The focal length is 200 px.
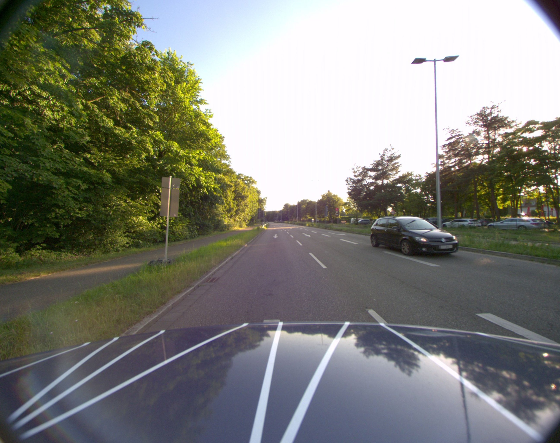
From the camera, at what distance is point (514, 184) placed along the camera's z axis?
29073 mm

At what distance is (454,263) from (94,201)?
14.0 metres

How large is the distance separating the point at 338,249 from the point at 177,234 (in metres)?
11.5

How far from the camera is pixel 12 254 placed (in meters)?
6.57

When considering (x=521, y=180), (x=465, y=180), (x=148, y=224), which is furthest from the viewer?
(x=465, y=180)

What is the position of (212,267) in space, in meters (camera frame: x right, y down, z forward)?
(-2.40, 1.52, 6.85)

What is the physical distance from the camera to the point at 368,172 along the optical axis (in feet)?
124

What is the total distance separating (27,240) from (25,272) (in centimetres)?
189

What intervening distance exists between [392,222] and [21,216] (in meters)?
14.8

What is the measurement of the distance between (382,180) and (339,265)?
111ft

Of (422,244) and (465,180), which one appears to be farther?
(465,180)

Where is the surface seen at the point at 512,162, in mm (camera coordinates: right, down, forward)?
(35219, -9284, 29980)

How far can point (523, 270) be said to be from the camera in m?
5.70

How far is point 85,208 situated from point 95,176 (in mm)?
1332

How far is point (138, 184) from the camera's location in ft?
35.8

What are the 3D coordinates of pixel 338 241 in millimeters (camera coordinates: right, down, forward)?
(4349, 1311, 14925)

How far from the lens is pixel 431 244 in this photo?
24.1ft

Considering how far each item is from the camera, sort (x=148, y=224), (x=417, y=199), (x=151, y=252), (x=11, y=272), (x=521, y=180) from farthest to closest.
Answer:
(x=417, y=199)
(x=521, y=180)
(x=148, y=224)
(x=151, y=252)
(x=11, y=272)

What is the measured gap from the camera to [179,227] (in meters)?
15.2

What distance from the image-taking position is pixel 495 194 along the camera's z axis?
141ft

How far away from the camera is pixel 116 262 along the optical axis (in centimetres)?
778

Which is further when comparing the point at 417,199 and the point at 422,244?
the point at 417,199
